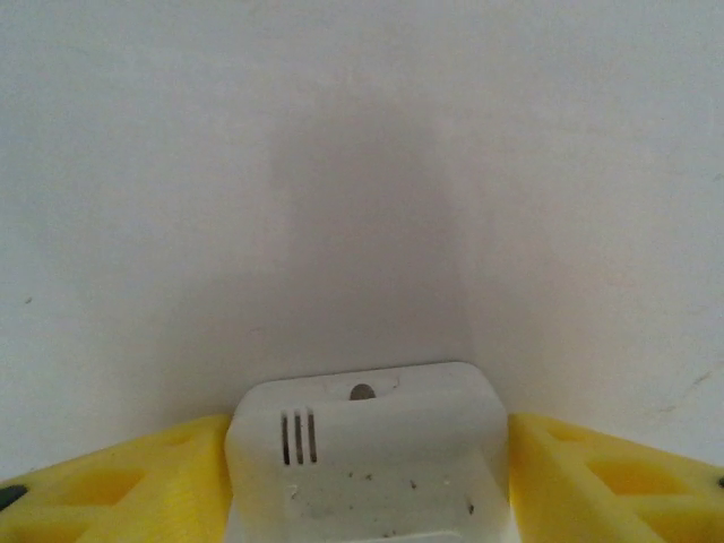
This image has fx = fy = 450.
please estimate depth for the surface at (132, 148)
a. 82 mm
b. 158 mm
a
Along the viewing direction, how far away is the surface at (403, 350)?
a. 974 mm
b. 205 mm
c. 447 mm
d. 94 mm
d
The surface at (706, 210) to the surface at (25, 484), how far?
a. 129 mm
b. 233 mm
a
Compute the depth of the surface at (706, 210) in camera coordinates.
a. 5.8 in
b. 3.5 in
b
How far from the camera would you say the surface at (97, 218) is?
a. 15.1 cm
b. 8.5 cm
b
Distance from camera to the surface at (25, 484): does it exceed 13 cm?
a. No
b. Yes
a
